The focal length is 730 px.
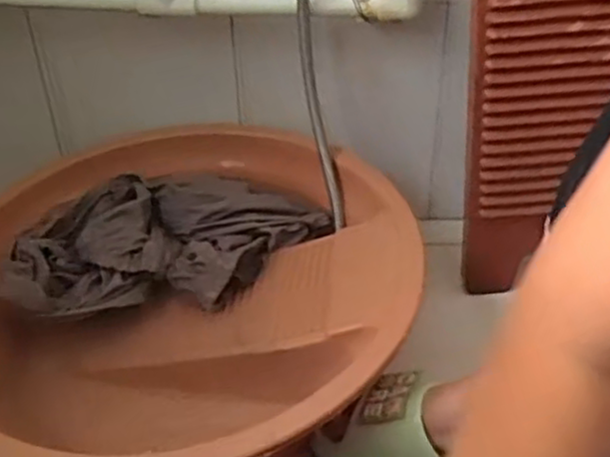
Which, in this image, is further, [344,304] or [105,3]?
[105,3]

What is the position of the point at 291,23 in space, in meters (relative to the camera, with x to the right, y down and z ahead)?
(-0.016, -0.230, 0.814)

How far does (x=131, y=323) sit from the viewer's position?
0.750m

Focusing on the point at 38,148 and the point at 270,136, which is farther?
the point at 38,148

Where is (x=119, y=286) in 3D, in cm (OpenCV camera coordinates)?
(-19.3, 6.0, 76.4)

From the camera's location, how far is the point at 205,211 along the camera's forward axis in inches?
31.71

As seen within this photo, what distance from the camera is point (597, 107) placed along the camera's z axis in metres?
0.764

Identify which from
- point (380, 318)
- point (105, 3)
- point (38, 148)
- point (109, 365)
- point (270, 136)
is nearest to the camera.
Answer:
point (380, 318)

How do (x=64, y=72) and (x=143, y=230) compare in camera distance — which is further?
(x=64, y=72)

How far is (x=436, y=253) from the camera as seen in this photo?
95.2 cm

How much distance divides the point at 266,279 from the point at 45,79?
16.87 inches

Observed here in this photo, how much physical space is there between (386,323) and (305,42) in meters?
0.344

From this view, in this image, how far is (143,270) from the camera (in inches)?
30.36

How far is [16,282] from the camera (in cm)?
72.0

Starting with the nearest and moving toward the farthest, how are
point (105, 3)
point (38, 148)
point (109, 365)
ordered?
point (109, 365)
point (105, 3)
point (38, 148)

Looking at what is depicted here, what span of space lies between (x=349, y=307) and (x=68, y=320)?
0.292m

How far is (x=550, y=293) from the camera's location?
0.301m

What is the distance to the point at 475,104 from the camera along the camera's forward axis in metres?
0.773

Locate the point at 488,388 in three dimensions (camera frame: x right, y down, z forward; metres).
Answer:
(0.080, 0.069, 0.325)

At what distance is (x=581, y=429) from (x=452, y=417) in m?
0.351

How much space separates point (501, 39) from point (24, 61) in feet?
1.921

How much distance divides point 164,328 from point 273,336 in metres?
0.115

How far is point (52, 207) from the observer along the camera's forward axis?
2.865 feet
